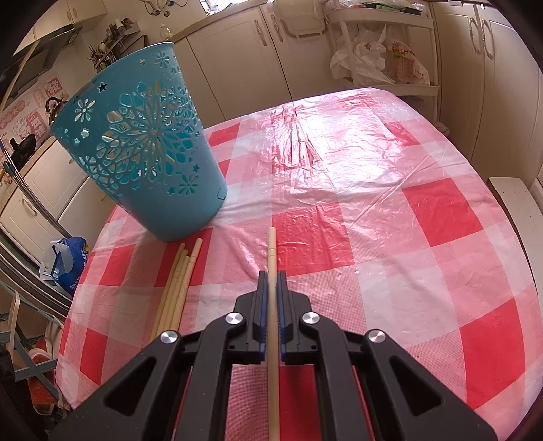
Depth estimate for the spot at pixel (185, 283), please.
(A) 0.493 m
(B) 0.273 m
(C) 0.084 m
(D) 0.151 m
(D)
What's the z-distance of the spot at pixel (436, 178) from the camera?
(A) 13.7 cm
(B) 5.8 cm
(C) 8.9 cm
(A)
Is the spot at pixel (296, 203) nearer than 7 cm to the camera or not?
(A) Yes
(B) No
(B)
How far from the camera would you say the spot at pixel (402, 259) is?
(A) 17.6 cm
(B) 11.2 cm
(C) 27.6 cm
(B)
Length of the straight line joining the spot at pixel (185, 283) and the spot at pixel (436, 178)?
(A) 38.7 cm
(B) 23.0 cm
(B)
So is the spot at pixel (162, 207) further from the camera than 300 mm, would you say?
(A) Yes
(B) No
(B)
